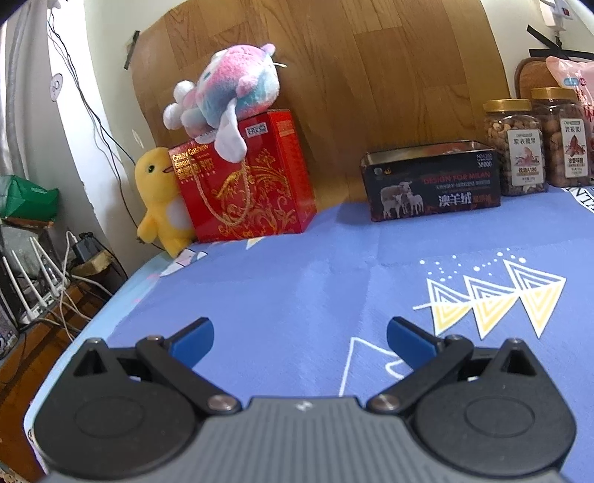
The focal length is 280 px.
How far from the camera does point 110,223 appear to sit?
0.566 meters

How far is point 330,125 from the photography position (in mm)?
459

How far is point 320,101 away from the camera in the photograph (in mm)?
438

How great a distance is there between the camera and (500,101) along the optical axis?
29.0 centimetres

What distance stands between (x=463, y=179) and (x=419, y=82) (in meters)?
0.200

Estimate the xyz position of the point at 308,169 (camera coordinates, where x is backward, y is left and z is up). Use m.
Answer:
(-0.507, -0.009, 0.163)

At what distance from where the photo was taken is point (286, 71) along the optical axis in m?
0.418

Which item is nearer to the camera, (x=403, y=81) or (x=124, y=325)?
(x=124, y=325)

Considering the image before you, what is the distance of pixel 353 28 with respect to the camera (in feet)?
1.135

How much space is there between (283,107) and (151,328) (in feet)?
1.393

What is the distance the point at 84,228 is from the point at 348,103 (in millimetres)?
685

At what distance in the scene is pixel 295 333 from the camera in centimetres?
22.7

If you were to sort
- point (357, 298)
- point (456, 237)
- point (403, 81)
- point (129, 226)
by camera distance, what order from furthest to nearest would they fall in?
point (129, 226) → point (403, 81) → point (456, 237) → point (357, 298)

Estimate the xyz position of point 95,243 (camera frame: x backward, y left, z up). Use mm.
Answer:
(-535, 510, 30)

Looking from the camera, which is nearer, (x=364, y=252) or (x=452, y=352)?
(x=452, y=352)

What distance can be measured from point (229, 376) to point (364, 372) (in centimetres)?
10.6

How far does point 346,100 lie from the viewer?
0.427m

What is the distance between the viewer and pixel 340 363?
0.185 metres

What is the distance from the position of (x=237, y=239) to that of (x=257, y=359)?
0.296m

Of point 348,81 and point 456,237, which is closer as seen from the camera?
point 456,237

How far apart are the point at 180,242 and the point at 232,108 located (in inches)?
11.05

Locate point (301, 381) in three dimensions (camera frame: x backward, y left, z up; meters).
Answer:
(-0.180, 0.002, -0.089)

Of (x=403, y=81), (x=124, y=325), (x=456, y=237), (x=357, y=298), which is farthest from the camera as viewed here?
(x=403, y=81)
